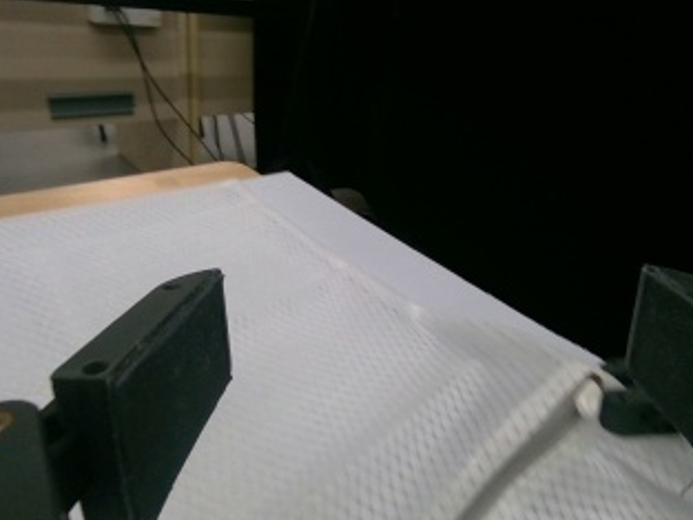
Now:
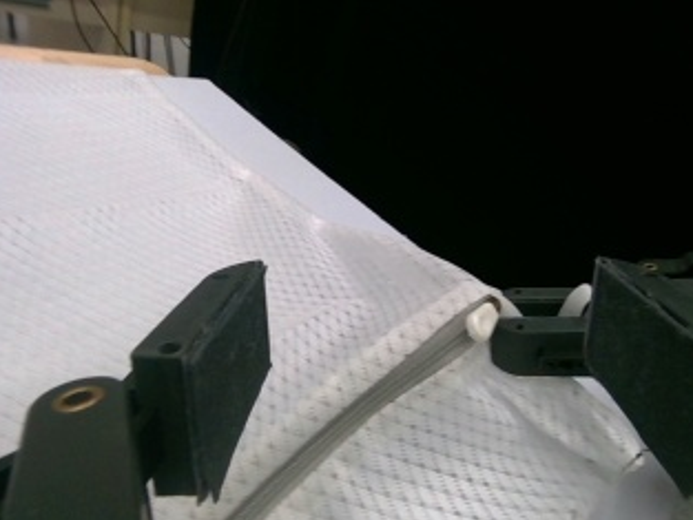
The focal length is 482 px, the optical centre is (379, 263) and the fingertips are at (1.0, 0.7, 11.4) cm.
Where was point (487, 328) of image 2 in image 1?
[593, 405]
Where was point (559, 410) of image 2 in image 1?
[670, 466]
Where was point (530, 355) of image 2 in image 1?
[636, 421]
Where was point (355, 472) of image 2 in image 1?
out of view
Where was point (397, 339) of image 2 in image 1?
[520, 420]
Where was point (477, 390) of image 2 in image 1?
[592, 455]
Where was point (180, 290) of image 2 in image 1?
[312, 384]
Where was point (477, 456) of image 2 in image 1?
[601, 516]
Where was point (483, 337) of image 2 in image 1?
[591, 413]
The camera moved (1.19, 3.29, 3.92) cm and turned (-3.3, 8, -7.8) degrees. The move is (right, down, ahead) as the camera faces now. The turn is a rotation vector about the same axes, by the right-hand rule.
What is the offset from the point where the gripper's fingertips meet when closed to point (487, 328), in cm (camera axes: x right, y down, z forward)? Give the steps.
In image 1: (593, 405)
Lens distortion: small
Without the rotation = (593, 405) rotated by (3.3, -8, 7.8) degrees = (496, 391)
Shift in y = 391 - 328 = 63 px
Pixels from centre = 391 - 263 = 128 px
Depth = (focal length × move down - pixels from centre × move ahead) / shift = (482 × 3.29 - 128 × 3.92) / 63 = (1585.78 - 501.76) / 63 = 1084.02 / 63 = 17.2 cm
Right of the camera = (x - centre x) × depth / focal length = (487 - 379) × 17.2 / 482 = 3.9 cm
Down from the camera = (y - centre y) × depth / focal length = (328 - 263) × 17.2 / 482 = 2.3 cm
From the fingertips = (right, down, depth) - fingertips = (3.9, 2.3, 17.2) - (1.0, 0.7, 11.4) = (2.9, 1.6, 5.8) cm
Would closing now pinch that exact spot? no
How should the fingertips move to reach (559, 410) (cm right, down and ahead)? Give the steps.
In image 1: (670, 466)
Lens distortion: too large to triangulate
Estimated depth ≈ 23.1 cm
Right of the camera = (x - centre x) × depth / focal length = (559 - 379) × 23.1 / 482 = 8.6 cm
Down from the camera = (y - centre y) × depth / focal length = (410 - 263) × 23.1 / 482 = 7.0 cm
From the fingertips = (right, down, depth) - fingertips = (8.6, 7.0, 23.1) - (1.0, 0.7, 11.4) = (7.6, 6.3, 11.7) cm
Would closing now pinch that exact spot? no
